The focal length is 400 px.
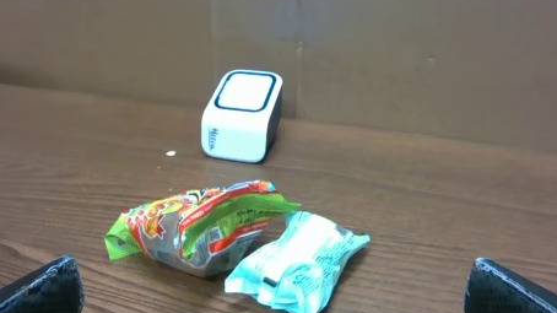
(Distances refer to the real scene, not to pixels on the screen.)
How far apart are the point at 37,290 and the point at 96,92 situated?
764mm

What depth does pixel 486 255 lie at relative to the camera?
0.375m

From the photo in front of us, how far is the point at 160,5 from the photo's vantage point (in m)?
0.634

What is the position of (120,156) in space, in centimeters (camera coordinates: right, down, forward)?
(-21.3, 0.0, 53.3)

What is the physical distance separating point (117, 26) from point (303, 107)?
0.357m

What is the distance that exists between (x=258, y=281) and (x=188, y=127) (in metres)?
0.371

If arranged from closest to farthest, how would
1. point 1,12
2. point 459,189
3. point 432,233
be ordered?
point 432,233, point 459,189, point 1,12

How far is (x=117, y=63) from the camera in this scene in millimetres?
714

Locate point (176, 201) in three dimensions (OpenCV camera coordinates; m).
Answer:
(-0.091, 0.040, 0.357)

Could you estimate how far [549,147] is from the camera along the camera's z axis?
554mm

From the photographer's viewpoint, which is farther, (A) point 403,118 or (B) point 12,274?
(A) point 403,118

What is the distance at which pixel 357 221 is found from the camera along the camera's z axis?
41.8 centimetres

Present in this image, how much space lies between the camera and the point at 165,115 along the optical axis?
26.02 inches

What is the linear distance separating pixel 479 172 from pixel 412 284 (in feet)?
0.764

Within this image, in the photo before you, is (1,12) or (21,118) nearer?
(21,118)

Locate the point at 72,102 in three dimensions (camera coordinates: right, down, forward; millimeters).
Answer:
(-374, -99, 711)

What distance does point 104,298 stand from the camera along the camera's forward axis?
0.324 meters

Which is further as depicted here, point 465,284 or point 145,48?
point 145,48

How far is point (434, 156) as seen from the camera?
54.2 cm

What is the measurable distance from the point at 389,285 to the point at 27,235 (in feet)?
1.134

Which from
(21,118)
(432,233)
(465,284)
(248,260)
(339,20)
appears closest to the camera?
(248,260)

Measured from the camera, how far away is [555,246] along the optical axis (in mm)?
388

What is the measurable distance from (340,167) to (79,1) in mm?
543
